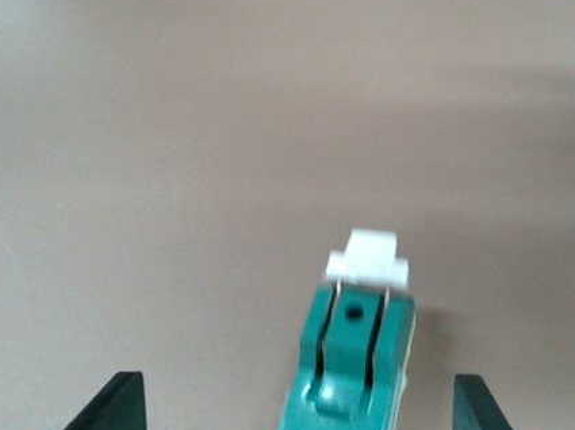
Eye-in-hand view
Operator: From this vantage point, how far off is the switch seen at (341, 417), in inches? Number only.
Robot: 8.3
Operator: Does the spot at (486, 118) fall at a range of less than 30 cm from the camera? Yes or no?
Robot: no
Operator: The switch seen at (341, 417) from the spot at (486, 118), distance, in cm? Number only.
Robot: 25.4
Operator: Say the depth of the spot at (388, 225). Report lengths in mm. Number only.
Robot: 320
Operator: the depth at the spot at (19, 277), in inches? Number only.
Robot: 13.5
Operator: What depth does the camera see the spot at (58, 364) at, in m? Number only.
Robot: 0.293
